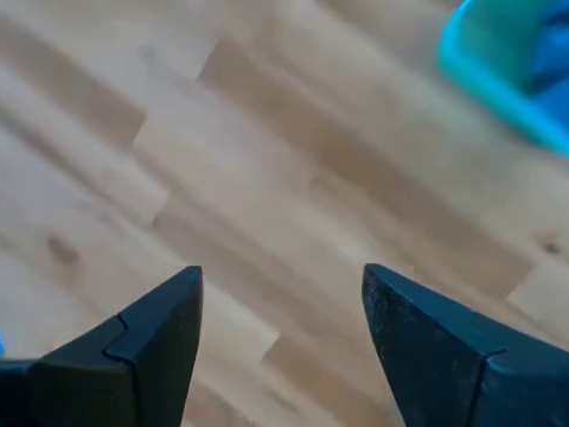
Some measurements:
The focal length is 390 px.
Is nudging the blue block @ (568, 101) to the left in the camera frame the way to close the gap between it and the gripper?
yes
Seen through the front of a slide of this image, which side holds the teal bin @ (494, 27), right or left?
right
